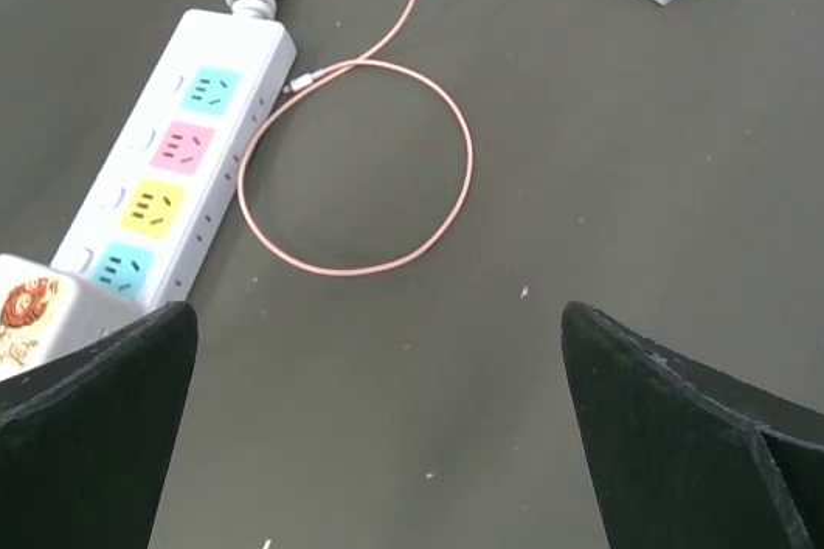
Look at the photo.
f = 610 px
Query: During a left-to-right gripper sweep in the camera's view, is the power strip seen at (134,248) reached after or before the gripper's present spot?
Result: before
Query: Could the gripper sweep through the whole right half of the photo and hit the power strip?
Result: no
